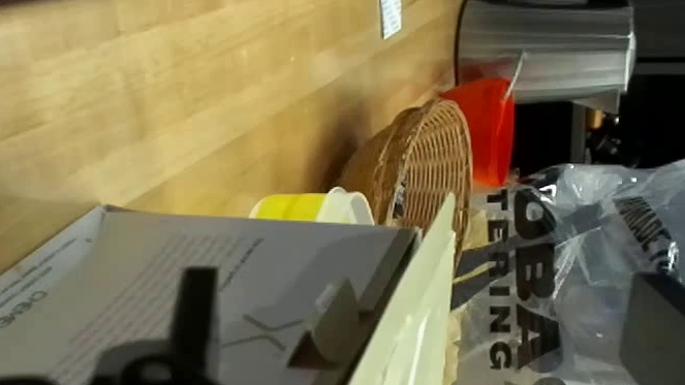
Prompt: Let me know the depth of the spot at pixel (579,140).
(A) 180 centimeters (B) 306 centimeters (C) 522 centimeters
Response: (A)

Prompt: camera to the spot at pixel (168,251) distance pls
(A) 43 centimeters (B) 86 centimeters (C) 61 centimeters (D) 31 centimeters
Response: (D)

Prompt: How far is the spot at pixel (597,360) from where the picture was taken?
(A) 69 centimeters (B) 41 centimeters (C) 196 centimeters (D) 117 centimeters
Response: (A)

